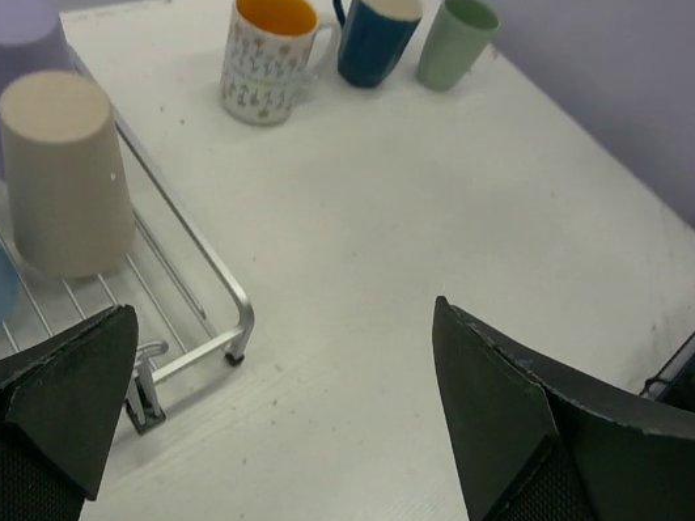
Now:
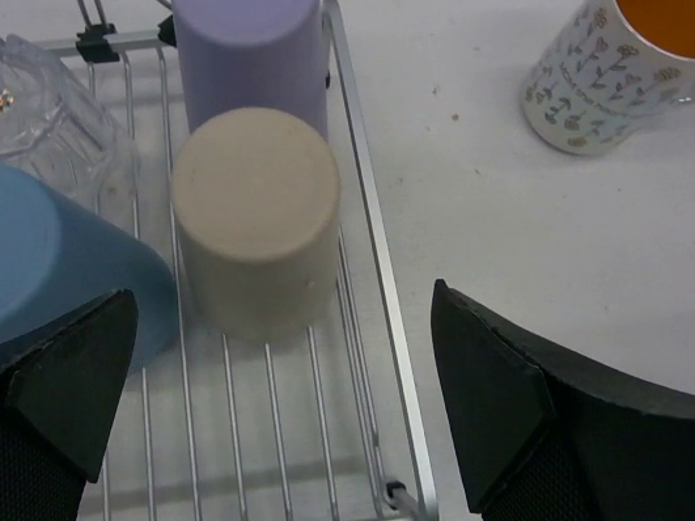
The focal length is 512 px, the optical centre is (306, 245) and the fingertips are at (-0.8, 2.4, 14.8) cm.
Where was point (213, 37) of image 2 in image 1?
out of view
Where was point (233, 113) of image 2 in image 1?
[29, 75]
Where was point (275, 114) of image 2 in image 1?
[57, 71]
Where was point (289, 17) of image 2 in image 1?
[44, 27]
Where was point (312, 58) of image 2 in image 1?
[66, 59]
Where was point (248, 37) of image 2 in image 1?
[20, 39]
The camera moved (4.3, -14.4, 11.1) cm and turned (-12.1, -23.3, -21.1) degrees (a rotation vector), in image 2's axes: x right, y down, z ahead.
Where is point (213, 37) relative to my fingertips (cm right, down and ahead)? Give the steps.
Same point in image 1: out of view, so can't triangulate
Depth by eye ≈ 19.5 cm
Right of the camera = (x - centre x) * depth / focal length = (213 - 306) * 19.5 / 512 = -3.5 cm
Down from the camera = (y - centre y) * depth / focal length = (37 - 245) * 19.5 / 512 = -7.9 cm
Offset = (right, down, depth) - fingertips = (-3.5, -7.9, 19.5) - (-0.8, 2.4, 14.8) = (-2.7, -10.3, 4.7) cm
Would closing now pinch that exact spot? no
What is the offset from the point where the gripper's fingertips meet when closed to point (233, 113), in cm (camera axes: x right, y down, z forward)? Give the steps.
Same point in image 1: (29, 75)
Lens distortion: small
Corrected for the turn = (29, 75) rotated by (12.1, 23.3, 21.1) degrees = (337, -84)
Shift in y = -84 - 113 = -197 px
Pixels from centre = -84 - 245 = -329 px
Depth = (focal length * move down - pixels from centre * move ahead) / shift = (512 * (-14.4) - (-329) * 11.1) / (-197) = (-7372.8 - (-3651.9)) / (-197) = -3720.9 / (-197) = 18.9 cm
Right of the camera = (x - centre x) * depth / focal length = (233 - 306) * 18.9 / 512 = -2.7 cm
Down from the camera = (y - centre y) * depth / focal length = (113 - 245) * 18.9 / 512 = -4.9 cm
Offset = (right, down, depth) - fingertips = (-2.7, -4.9, 18.9) - (-0.8, 2.4, 14.8) = (-1.9, -7.3, 4.1) cm
Would closing now pinch that exact spot? no
